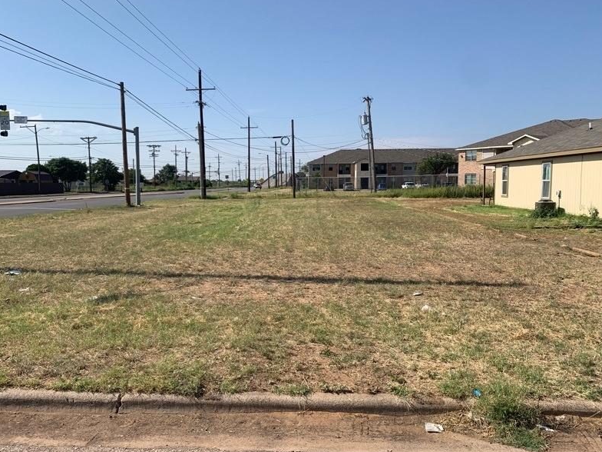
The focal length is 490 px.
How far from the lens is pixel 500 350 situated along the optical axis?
4.99 m

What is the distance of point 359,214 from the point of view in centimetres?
2416

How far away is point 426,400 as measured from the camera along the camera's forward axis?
13.2ft

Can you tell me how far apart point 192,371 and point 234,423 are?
786mm

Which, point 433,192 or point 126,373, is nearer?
point 126,373

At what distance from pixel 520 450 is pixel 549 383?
3.31 ft

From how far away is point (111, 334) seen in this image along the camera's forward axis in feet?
17.6

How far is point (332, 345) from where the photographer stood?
16.9 feet

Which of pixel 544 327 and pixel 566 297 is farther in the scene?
pixel 566 297

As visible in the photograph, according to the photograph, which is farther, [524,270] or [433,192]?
[433,192]

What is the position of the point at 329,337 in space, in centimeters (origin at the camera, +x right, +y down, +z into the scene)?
(31, 122, 542)

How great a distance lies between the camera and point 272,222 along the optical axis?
20.0 m

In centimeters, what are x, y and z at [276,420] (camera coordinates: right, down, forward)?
(-19, 152, 385)

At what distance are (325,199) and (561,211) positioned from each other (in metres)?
24.6

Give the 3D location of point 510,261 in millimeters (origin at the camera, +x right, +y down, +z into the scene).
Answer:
(4224, 725, 10105)

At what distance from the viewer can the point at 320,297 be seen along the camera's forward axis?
7.22 m

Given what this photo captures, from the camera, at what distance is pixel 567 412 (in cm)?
389

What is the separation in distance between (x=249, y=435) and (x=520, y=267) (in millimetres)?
7443

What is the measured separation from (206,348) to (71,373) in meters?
1.27

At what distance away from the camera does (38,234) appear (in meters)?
15.4

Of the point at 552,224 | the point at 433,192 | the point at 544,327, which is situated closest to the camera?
the point at 544,327

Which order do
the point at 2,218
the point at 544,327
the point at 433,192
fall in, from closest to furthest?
the point at 544,327 < the point at 2,218 < the point at 433,192

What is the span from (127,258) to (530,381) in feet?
27.7
